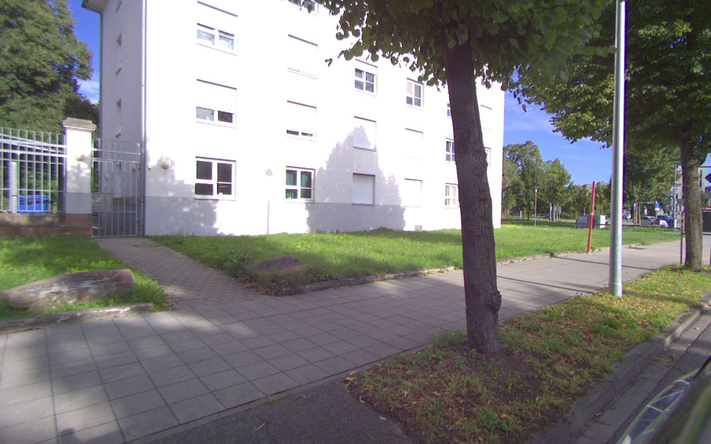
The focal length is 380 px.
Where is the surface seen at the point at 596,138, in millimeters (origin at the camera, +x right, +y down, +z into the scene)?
(7907, -2639, 12595)

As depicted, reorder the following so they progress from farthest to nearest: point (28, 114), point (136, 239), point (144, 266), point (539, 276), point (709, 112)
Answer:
point (28, 114)
point (136, 239)
point (709, 112)
point (539, 276)
point (144, 266)

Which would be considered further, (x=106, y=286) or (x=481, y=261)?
(x=481, y=261)

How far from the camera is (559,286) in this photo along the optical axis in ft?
24.4

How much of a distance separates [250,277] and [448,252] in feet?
19.1

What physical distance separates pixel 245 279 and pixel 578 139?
9.50m

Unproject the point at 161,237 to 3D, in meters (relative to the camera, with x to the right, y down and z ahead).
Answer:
(-6.09, 0.47, 11.95)

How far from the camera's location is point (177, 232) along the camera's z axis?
1343cm

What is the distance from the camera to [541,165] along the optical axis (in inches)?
2355

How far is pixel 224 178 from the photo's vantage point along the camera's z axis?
1795 cm

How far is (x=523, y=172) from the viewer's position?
6148 centimetres

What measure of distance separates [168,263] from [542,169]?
6126 centimetres

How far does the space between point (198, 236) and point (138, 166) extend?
333cm

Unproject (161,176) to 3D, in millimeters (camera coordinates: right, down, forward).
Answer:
(-6656, -1507, 13025)

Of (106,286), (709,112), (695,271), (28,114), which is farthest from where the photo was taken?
(28,114)

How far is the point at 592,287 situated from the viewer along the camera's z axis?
7.30 meters

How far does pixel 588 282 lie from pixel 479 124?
605 cm

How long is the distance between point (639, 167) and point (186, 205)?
45831 millimetres

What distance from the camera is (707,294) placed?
286 inches

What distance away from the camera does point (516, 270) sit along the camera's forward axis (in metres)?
9.15

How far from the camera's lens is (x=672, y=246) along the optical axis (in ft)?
58.6

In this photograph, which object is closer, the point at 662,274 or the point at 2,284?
the point at 2,284

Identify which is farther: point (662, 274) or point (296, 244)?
point (296, 244)
